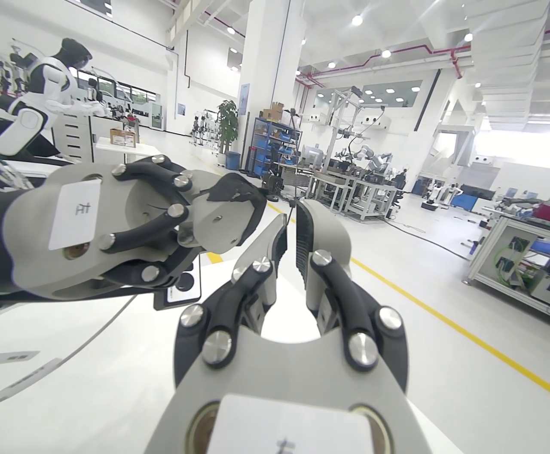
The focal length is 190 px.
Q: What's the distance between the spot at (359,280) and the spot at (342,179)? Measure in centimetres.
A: 272.8
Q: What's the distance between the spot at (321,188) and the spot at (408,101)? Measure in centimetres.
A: 603.6
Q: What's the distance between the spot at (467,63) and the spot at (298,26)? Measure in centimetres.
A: 617.2
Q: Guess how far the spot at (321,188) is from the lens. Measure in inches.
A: 187.8
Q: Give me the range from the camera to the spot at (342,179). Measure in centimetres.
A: 426.3
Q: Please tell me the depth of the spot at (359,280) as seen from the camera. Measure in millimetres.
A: 1990
